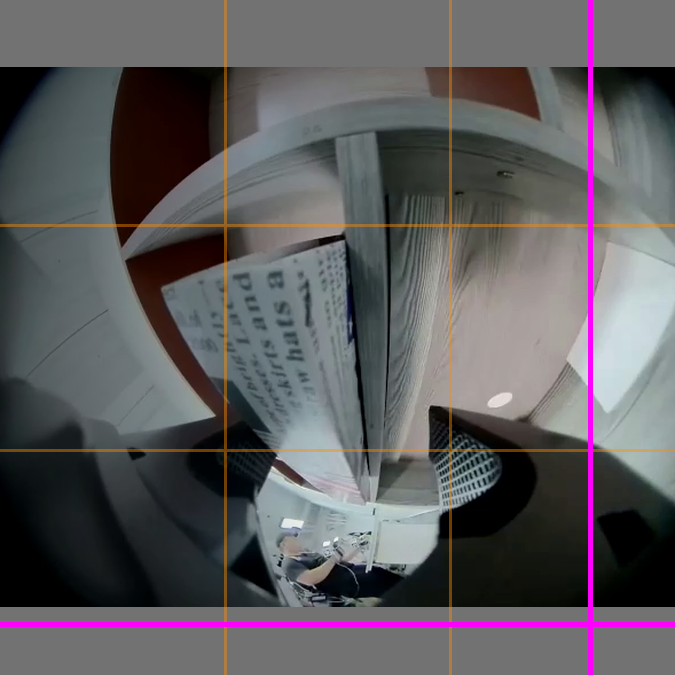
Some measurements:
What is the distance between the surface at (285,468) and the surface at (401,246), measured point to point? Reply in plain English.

I'd say 500 mm.

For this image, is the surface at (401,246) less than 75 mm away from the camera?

no

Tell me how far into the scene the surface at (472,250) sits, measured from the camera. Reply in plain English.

It's about 137 mm away.

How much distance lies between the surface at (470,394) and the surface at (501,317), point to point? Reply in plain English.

Roughly 151 mm.

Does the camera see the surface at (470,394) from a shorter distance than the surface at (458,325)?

no

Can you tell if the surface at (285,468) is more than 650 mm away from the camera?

no

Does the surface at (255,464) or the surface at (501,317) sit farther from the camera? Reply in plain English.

My answer is the surface at (501,317).

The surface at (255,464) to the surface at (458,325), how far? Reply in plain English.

Around 237 mm.

